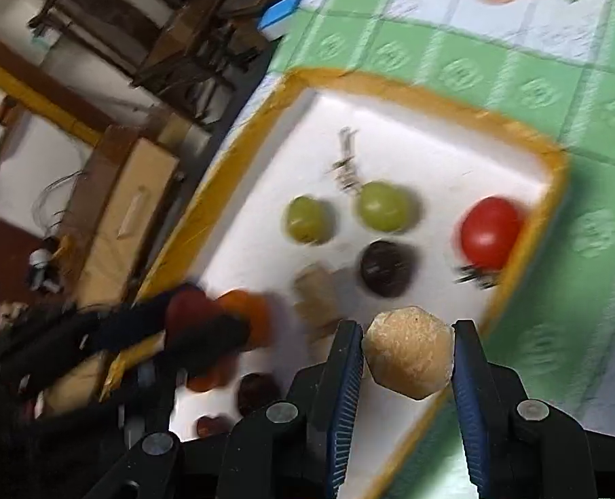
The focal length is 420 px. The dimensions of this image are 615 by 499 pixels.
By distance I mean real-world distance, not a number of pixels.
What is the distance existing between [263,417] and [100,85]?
2.04 m

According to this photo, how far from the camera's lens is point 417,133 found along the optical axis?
221mm

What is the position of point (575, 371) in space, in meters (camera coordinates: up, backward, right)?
(-0.054, -0.144, 0.109)

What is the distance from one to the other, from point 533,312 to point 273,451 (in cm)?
13.9

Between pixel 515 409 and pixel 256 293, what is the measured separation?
0.20m

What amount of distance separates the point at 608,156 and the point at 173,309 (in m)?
0.21

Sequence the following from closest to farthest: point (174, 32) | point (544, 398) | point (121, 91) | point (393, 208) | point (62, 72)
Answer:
1. point (544, 398)
2. point (393, 208)
3. point (174, 32)
4. point (62, 72)
5. point (121, 91)

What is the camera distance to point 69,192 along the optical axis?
180.6cm

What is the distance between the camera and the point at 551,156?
0.454ft

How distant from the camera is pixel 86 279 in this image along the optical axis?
1.54 m

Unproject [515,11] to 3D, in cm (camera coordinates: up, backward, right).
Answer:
(14.7, -20.2, 12.1)

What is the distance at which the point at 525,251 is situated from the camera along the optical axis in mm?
136

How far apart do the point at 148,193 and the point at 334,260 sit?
161.1cm

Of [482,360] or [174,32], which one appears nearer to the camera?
[482,360]

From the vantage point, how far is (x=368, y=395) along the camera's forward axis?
0.20 m

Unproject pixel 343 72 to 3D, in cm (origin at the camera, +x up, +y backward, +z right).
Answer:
(9.5, -21.2, 1.6)

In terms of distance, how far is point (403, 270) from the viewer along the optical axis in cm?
19.4

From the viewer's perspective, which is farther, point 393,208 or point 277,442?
point 393,208

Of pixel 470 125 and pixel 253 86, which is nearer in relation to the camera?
pixel 470 125

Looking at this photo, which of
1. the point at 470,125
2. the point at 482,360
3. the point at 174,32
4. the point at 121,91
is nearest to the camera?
the point at 482,360

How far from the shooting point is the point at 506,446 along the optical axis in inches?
2.70

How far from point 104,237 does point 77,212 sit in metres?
0.29

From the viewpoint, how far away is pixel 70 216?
1742mm
